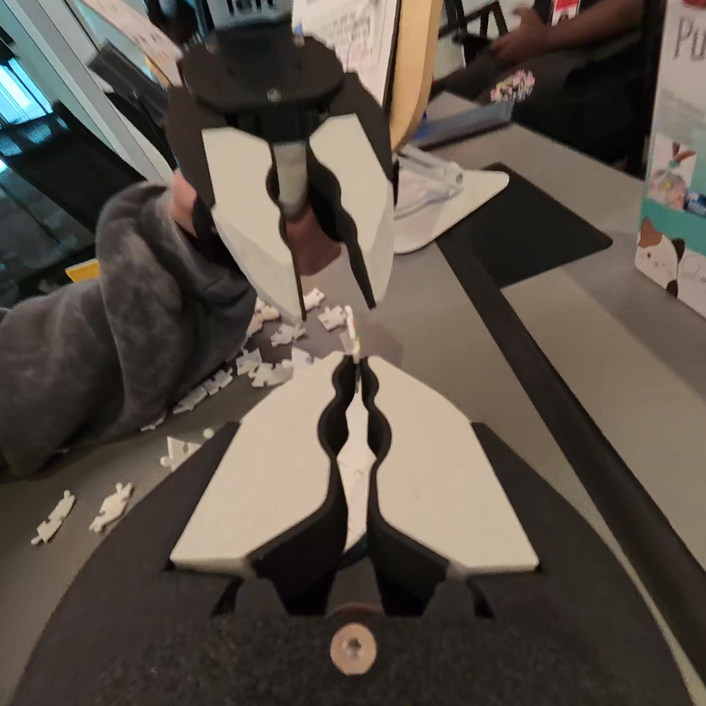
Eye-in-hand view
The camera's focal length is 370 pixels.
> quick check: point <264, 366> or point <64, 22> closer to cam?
Point <264, 366>.
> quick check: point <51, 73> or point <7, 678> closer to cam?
Point <7, 678>.
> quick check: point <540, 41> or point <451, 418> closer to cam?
Point <451, 418>.
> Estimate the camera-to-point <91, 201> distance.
1232 millimeters.
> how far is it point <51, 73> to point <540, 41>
5212 millimeters.
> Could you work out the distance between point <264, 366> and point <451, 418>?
290 millimeters.
